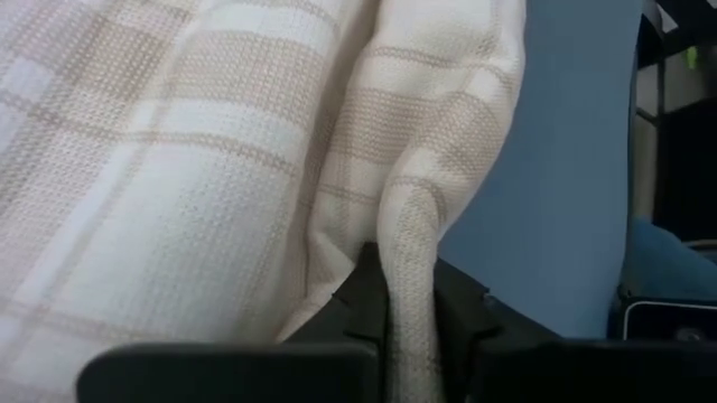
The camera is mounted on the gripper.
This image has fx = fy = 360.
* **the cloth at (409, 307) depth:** 0.08 metres
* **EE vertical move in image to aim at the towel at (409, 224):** up
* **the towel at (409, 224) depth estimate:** 0.08 metres
